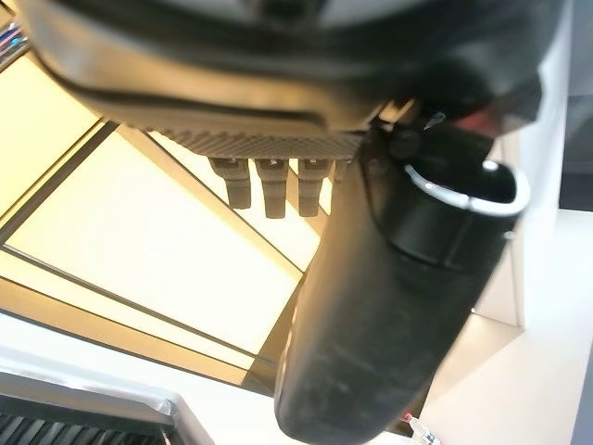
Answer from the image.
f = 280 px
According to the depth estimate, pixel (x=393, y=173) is 2 inches from the camera.
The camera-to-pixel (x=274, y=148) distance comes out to 3 inches.
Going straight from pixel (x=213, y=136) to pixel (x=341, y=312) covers 2 inches.
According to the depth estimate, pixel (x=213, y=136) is 3 inches from the camera.
